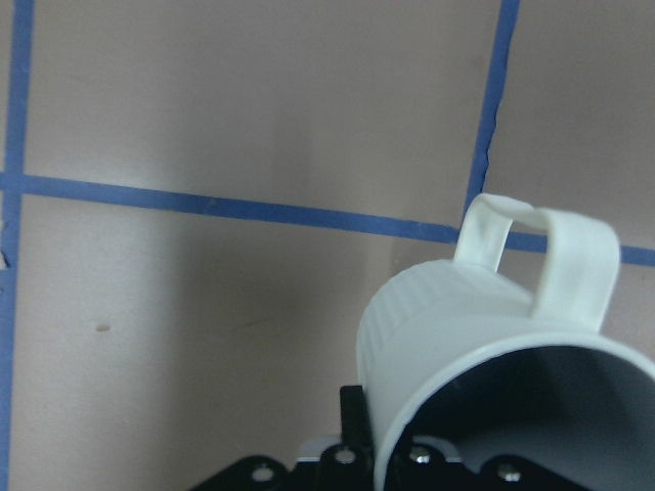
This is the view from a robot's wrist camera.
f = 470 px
the surface at <324, 20> depth (from camera) (centimeters): 22.4
the surface at <628, 43> / the surface at <584, 147> distance (centimeters): 5.5
direct distance the surface at <225, 414>–the surface at <354, 146> (centimeters): 15.4
